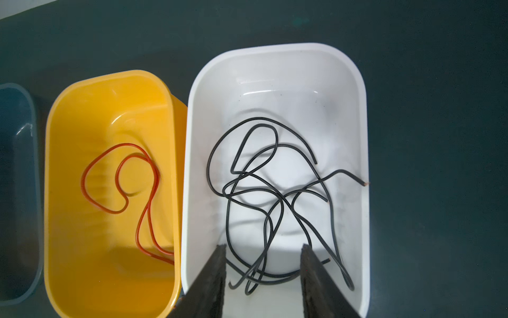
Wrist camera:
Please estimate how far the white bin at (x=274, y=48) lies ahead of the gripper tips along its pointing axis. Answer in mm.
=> 141
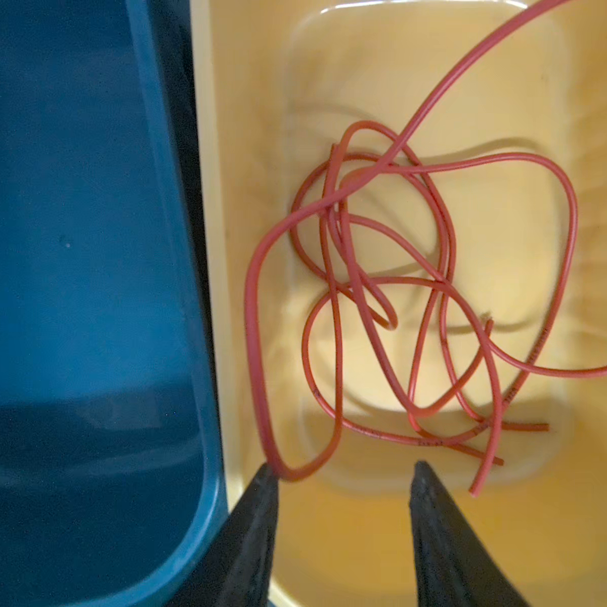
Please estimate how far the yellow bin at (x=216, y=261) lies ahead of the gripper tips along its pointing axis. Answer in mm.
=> 31
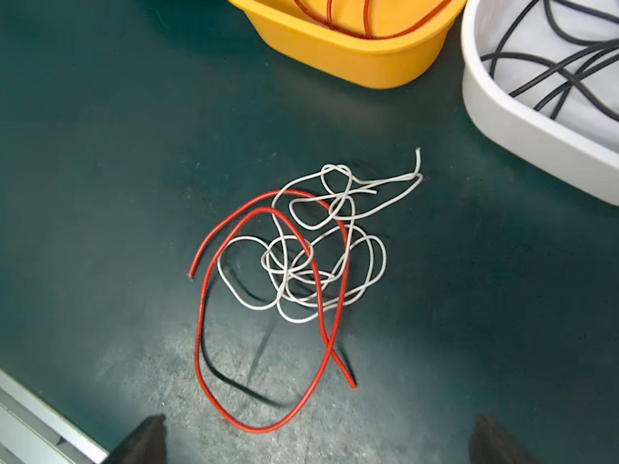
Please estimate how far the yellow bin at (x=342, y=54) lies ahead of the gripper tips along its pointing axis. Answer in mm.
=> 183
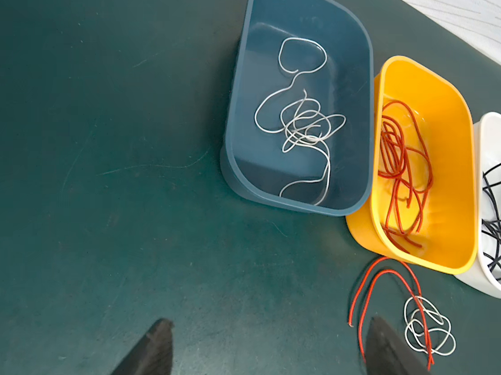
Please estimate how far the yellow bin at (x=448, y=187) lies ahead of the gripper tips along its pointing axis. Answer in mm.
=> 298
